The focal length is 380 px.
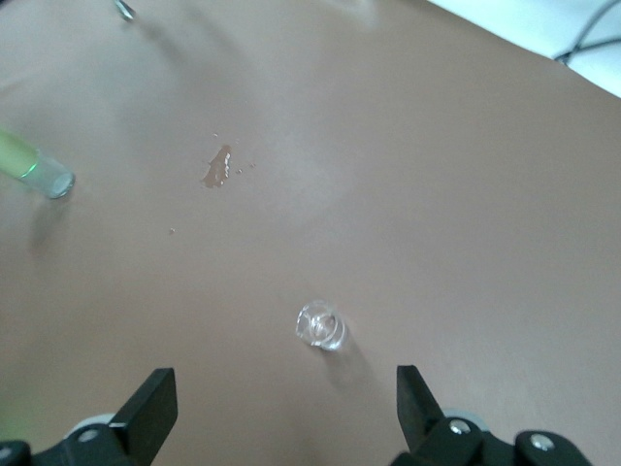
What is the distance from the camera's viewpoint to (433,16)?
65.8 cm

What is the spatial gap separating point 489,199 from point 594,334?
0.190 meters

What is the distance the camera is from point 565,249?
1.414ft

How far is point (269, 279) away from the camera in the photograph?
0.543 meters

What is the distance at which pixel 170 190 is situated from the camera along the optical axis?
68.9 centimetres

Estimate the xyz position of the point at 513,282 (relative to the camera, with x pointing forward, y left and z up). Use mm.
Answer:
(435, -234, -55)

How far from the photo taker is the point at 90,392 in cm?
56.0

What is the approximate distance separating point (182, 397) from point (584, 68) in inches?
28.27

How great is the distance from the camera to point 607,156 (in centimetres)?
45.9

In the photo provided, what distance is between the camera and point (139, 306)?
599 millimetres

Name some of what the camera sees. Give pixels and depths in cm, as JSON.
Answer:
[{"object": "cup", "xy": [320, 326], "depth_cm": 48.5}]

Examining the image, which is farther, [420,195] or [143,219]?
[143,219]

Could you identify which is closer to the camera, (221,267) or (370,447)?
(370,447)

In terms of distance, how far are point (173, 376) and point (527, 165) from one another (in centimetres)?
49.3

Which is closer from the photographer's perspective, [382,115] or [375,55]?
[382,115]

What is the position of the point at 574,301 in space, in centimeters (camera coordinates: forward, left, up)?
(40.7, -28.7, -7.3)

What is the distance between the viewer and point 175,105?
2.605 ft

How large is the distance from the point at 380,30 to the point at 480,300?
0.520 metres
